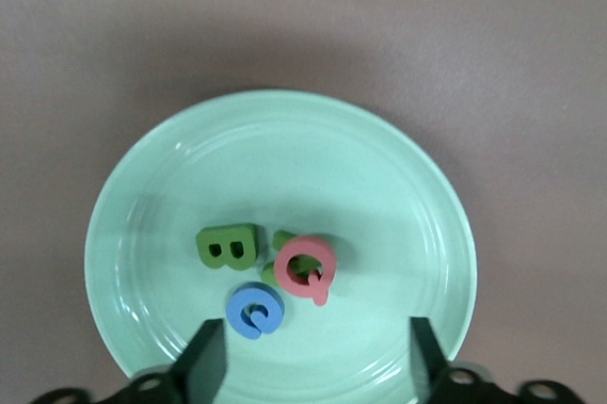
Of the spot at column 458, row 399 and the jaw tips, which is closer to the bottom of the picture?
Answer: The spot at column 458, row 399
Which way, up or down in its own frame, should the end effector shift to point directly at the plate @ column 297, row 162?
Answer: Up
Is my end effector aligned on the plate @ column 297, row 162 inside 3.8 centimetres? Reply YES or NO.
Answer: NO
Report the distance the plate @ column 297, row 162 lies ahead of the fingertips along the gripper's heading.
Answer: Approx. 6 centimetres
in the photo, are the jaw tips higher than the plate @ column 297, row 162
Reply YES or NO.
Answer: NO
